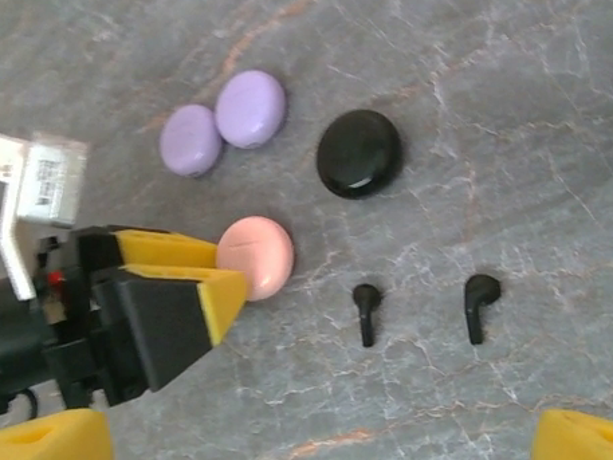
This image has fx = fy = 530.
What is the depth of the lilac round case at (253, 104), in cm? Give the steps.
True size ≈ 4.8 cm
Endpoints: (222, 136), (276, 82)
Size in pixels = √((276 − 222)² + (136 − 82)²) = 76 px
Distance from the camera = focal length × true size / size in pixels = 530 × 4.8 / 76 = 33.5 cm
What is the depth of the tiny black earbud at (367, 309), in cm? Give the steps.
True size ≈ 3.2 cm
Endpoints: (367, 284), (367, 346)
Size in pixels = 346 − 284 = 62 px
Distance from the camera = focal length × true size / size in pixels = 530 × 3.2 / 62 = 27.4 cm
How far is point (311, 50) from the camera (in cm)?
32.8
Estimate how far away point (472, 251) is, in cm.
25.3
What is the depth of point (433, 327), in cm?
25.7
